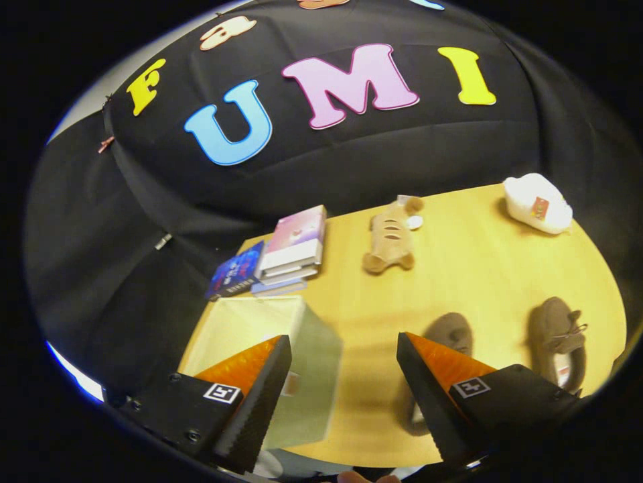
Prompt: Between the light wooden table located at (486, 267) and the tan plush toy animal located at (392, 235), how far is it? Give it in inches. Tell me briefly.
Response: ~9.0 in

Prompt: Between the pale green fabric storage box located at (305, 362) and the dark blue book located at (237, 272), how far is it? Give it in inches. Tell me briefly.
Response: ~18.2 in

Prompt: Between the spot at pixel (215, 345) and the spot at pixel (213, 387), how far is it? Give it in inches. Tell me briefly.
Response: ~13.2 in

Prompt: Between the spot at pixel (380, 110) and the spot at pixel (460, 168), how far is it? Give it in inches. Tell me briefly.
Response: ~14.1 in

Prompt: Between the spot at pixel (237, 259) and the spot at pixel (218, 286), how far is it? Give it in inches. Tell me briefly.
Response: ~4.9 in

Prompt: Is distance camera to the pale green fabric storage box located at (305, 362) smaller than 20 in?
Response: Yes

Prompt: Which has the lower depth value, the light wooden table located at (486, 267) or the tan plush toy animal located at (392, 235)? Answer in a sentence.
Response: Pretty sure it's the light wooden table.

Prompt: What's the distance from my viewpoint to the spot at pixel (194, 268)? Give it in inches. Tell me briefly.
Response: About 39.2 in from the camera.

